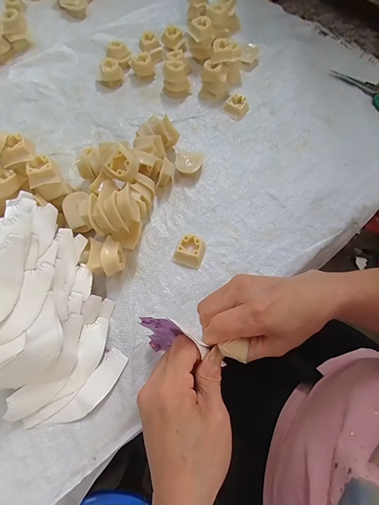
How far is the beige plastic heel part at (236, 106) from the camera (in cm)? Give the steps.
Endpoints: (245, 96), (229, 115)
True size ≈ 4.1 cm
Size in pixels = √((245 − 229)² + (115 − 96)²) = 25 px
Focal length ≈ 280 px
Distance from the camera = focal length × true size ÷ size in pixels = 280 × 4.1 ÷ 25 = 45.9 cm
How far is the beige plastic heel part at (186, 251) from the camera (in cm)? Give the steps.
Endpoints: (195, 235), (184, 266)
True size ≈ 4.4 cm
Size in pixels = √((195 − 184)² + (266 − 235)²) = 33 px
Distance from the camera = focal length × true size ÷ size in pixels = 280 × 4.4 ÷ 33 = 37.3 cm
